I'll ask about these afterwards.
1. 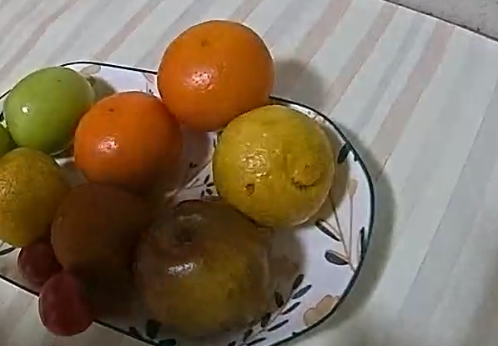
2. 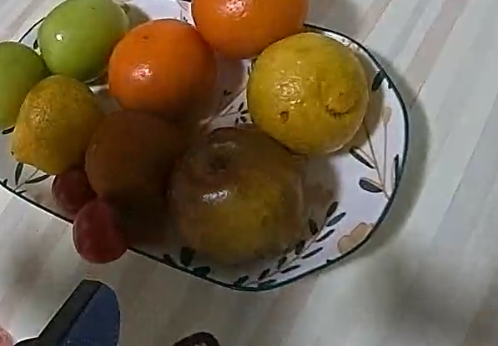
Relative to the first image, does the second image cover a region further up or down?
down

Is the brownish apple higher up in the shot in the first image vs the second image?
no

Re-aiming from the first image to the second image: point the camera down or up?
down

